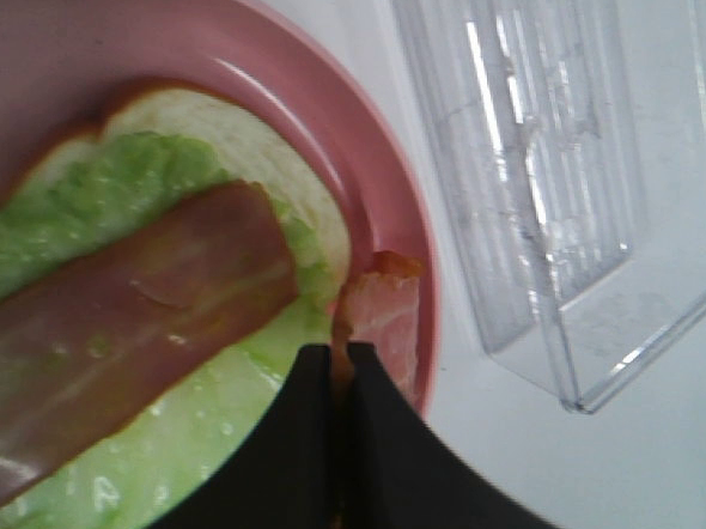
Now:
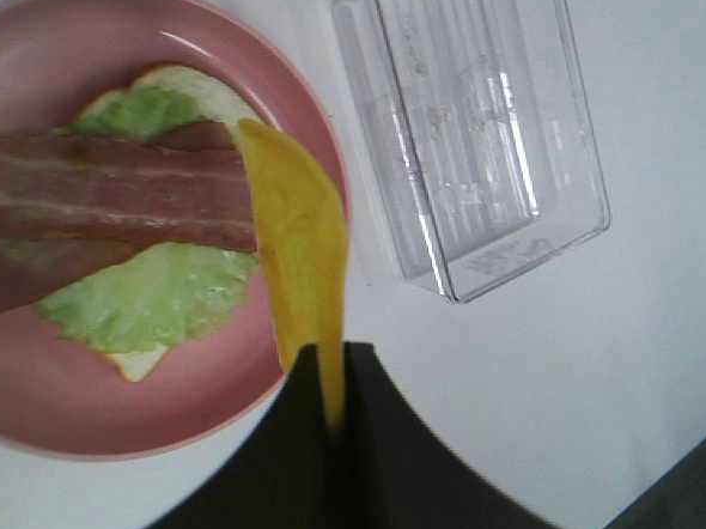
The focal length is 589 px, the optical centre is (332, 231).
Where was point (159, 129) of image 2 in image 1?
[157, 202]
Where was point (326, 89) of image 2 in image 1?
[385, 104]
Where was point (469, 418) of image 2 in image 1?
[554, 516]
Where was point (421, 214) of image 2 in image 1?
[534, 292]
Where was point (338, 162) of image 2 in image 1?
[420, 223]
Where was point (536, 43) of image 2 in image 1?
[636, 27]
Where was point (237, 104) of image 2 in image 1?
[273, 147]
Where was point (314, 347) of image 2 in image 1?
on the gripper
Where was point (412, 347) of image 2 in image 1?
[492, 443]
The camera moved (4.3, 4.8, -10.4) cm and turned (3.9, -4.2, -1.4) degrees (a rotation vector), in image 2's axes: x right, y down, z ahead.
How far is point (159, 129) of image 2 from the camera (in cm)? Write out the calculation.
In image 1: (157, 202)
Lens distortion: small
Corrected for the turn = (157, 202) rotated by (-3.9, 4.2, 1.4) degrees = (204, 239)
Disparity in y = 239 - 129 = 110 px
Pixels from centre = 239 - 231 = 8 px
Depth = (focal length * move down - pixels from centre * move ahead) / disparity = (589 * 4.8 - 8 * (-10.4)) / 110 = (2827.2 - (-83.2)) / 110 = 2910.4 / 110 = 26.5 cm
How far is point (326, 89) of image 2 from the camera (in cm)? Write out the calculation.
In image 1: (385, 104)
Lens distortion: small
Corrected for the turn = (385, 104) rotated by (-3.9, 4.2, 1.4) degrees = (431, 146)
Disparity in x = 431 - 326 = 105 px
Pixels from centre = 431 - 332 = 99 px
Depth = (focal length * move right - pixels from centre * move ahead) / disparity = (589 * 4.3 - 99 * (-10.4)) / 105 = (2532.7 - (-1029.6)) / 105 = 3562.3 / 105 = 33.9 cm
